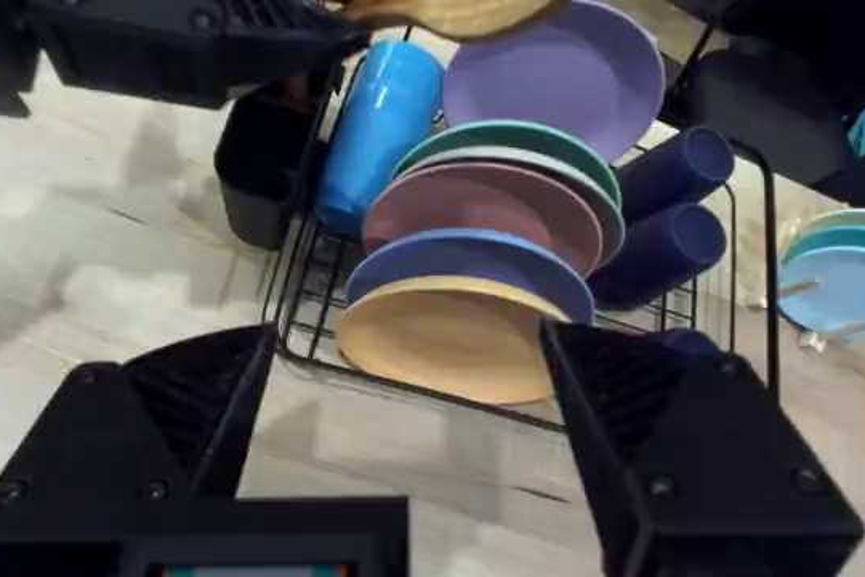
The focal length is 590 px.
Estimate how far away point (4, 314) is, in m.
0.424
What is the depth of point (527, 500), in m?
0.480
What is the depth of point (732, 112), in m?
1.283
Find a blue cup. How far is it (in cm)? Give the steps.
Location: (390, 109)
Endpoints: (342, 233), (416, 45)
Size in the image = √((416 − 342)² + (233 − 45)²) = 202 px
True size ≈ 16.1 cm
Distance from the camera = focal length × true size / size in the image = 590 × 16.1 / 202 = 47.0 cm
